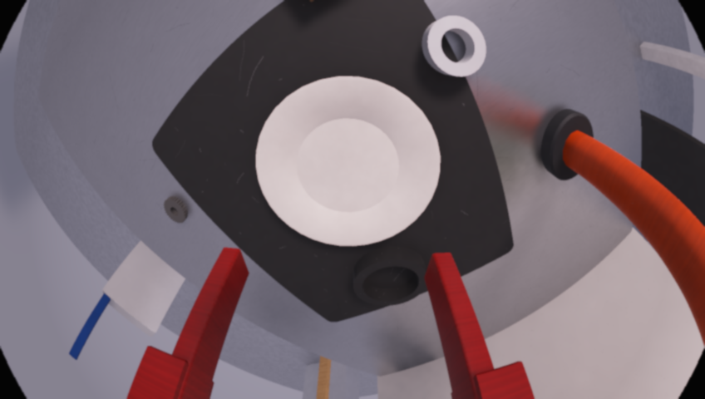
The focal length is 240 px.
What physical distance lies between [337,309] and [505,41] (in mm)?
435

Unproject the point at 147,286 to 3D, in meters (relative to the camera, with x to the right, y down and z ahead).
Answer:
(-1.207, 0.512, 0.963)

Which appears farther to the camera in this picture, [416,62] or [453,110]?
[453,110]

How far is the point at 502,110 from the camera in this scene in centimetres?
19.9

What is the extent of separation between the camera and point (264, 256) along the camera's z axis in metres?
0.308

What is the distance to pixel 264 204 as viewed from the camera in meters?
0.263

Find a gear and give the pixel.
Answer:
[171,211]

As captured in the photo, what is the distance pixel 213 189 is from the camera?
0.829 ft

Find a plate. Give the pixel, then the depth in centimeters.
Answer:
[347,160], 23.0 centimeters

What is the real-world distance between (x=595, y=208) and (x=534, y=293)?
21.8cm

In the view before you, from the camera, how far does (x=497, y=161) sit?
9.03 inches

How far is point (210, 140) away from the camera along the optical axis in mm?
221

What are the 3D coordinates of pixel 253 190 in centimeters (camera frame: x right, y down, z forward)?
(-11.2, -1.0, 25.3)

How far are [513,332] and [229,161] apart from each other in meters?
0.675

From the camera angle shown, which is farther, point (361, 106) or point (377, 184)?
point (377, 184)

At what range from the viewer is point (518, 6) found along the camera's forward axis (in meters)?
0.138

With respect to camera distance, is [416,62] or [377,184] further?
[377,184]

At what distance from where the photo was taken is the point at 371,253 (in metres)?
0.294

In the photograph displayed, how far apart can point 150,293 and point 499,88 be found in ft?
5.484
